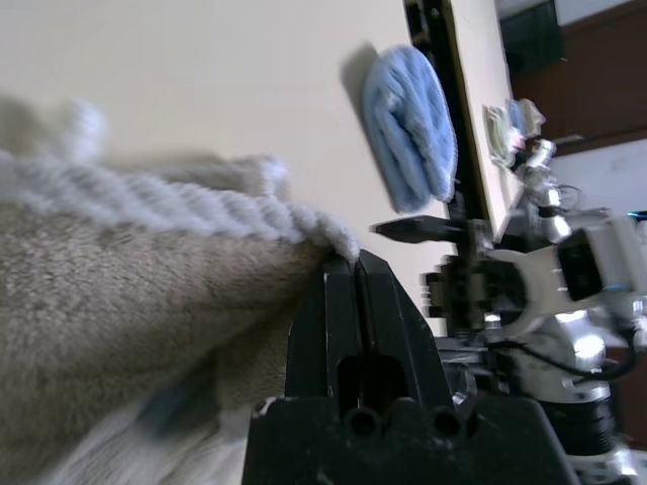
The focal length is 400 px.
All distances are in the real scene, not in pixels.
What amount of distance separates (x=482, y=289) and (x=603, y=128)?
267.2 cm

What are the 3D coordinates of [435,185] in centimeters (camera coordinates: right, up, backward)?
(11.6, 6.2, -41.7)

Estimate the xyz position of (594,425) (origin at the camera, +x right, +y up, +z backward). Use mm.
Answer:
(209, -139, -307)

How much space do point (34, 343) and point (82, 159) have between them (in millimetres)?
77

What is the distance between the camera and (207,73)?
0.220 metres

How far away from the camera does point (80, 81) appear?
0.531ft

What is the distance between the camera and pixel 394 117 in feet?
1.301

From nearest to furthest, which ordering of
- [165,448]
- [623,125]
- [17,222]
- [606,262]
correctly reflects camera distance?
[17,222], [165,448], [606,262], [623,125]

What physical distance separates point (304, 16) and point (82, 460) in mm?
315

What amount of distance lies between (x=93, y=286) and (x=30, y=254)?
1.8 centimetres

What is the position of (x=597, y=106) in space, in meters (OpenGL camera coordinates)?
(1.599, 0.809, -2.327)

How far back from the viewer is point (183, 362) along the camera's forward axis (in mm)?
135

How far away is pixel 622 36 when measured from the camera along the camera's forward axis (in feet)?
7.279

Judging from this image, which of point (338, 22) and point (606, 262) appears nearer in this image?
point (606, 262)

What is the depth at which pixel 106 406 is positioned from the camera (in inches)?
4.88

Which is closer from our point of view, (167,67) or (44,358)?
(44,358)

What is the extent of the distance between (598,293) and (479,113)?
863mm

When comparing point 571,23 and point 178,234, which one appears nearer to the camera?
point 178,234

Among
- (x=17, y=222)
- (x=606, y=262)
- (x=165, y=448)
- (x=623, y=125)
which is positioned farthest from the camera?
(x=623, y=125)

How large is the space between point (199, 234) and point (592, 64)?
2.893 meters

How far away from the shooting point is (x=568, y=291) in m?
0.244

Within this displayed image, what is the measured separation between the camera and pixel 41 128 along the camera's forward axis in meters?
0.148

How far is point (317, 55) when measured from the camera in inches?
12.66
